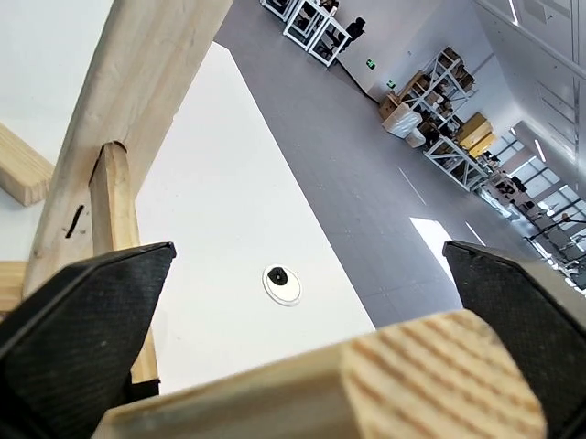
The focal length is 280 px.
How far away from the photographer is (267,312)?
0.31m

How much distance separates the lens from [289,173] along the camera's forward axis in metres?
0.54

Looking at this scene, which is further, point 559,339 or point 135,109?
point 135,109

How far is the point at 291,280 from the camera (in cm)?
36.2

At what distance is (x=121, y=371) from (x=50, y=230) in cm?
12.3

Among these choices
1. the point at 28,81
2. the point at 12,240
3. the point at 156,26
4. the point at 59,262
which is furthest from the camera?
the point at 28,81

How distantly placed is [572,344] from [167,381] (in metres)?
0.24

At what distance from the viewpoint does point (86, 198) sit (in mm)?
143

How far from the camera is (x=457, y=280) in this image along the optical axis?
9.4 cm

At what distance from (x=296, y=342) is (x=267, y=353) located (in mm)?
38

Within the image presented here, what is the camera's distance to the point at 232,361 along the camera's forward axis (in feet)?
0.83

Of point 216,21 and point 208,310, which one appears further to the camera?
point 208,310

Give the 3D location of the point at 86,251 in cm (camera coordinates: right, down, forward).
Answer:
(-11.1, 0.9, 14.2)

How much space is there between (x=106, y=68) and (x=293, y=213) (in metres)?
0.36

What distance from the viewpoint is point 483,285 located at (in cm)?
7.7

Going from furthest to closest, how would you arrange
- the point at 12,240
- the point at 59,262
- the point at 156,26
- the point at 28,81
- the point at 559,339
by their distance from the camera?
the point at 28,81 > the point at 12,240 > the point at 59,262 > the point at 156,26 > the point at 559,339

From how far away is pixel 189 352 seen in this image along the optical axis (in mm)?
237

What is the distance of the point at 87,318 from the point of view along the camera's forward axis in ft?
0.20

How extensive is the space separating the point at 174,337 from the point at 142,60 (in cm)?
20.7

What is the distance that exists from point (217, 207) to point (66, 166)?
0.24m

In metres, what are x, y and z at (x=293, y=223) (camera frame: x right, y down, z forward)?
(-0.018, -0.015, 0.443)

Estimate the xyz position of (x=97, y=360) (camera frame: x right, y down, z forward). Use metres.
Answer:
(-0.048, 0.029, 0.064)

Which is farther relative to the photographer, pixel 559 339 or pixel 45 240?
pixel 45 240
